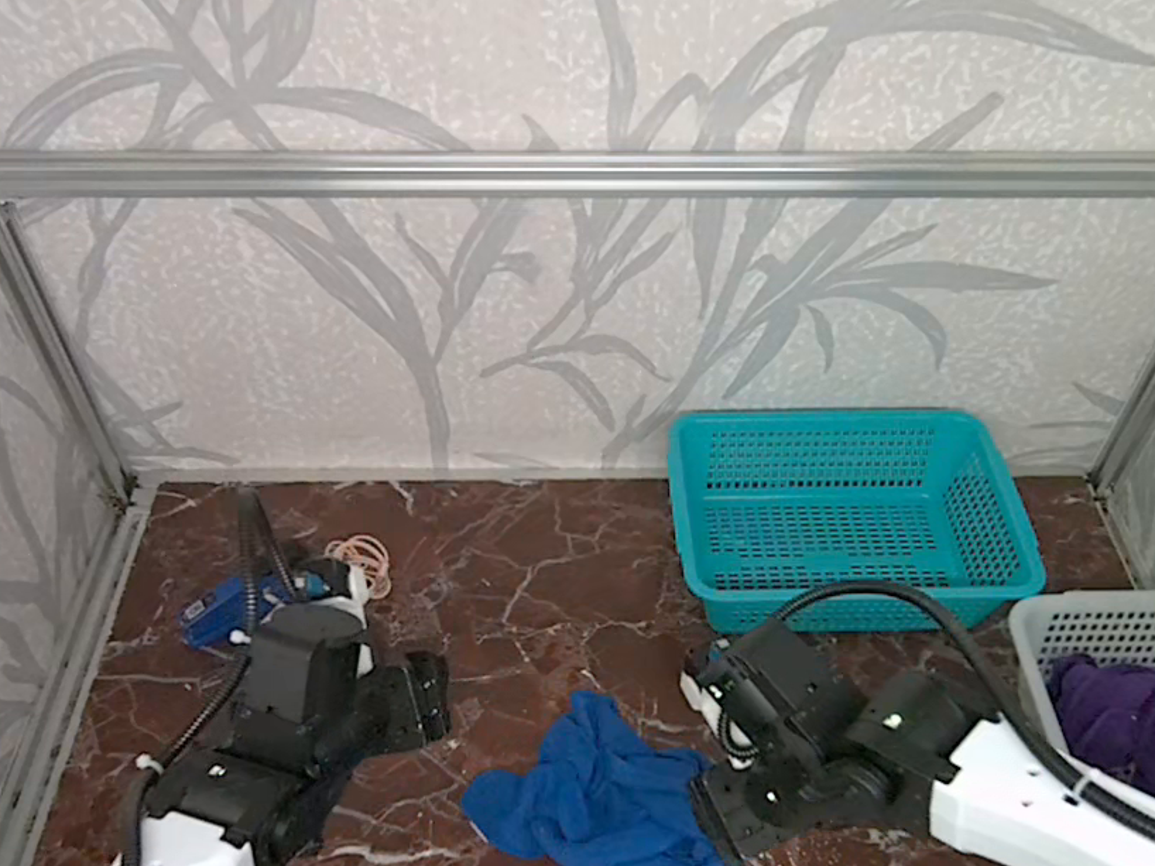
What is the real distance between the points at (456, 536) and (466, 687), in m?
0.207
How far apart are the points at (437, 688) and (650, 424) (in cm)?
58.1
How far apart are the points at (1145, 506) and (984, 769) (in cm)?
86.1
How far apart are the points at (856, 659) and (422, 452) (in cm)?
57.0
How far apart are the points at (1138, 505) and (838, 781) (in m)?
0.888
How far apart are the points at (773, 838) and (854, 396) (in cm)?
66.4
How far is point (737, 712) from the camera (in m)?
0.646
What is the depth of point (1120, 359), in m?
1.170
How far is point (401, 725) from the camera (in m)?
0.747
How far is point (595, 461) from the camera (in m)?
1.286
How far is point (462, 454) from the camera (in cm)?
127.5
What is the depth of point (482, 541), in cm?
119.1
